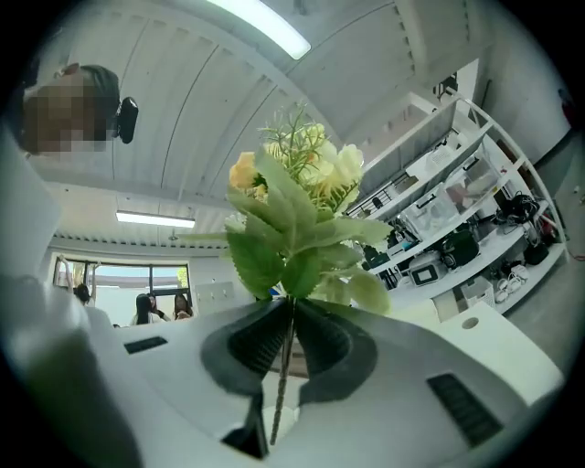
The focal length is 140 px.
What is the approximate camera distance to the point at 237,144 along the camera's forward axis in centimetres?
148.2

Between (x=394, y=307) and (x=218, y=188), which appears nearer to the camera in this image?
(x=394, y=307)

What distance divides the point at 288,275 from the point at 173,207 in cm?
266.1

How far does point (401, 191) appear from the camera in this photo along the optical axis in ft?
3.55

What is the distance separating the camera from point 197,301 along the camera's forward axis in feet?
7.42

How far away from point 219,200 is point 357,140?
2.37m

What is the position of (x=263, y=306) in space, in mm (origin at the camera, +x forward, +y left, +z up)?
(90, 20, -53)

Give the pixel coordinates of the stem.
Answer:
(285, 352)

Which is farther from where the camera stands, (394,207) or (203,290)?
(203,290)

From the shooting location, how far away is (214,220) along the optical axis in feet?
8.49

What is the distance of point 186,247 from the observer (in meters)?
2.95

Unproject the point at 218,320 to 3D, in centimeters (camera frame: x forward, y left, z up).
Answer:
(6.8, 4.4, -5.3)

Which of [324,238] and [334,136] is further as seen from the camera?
[334,136]

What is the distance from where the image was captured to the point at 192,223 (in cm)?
182.7

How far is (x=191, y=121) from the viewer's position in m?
1.01

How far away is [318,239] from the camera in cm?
10.3

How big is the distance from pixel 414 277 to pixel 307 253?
1.45 metres

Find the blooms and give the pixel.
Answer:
(319, 171)

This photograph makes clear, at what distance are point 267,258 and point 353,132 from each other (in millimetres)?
2366
